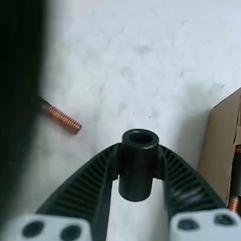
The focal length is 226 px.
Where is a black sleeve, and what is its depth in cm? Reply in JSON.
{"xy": [137, 163], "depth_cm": 12.1}
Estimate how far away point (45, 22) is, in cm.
21.7
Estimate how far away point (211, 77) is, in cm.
24.5
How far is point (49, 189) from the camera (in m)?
0.163
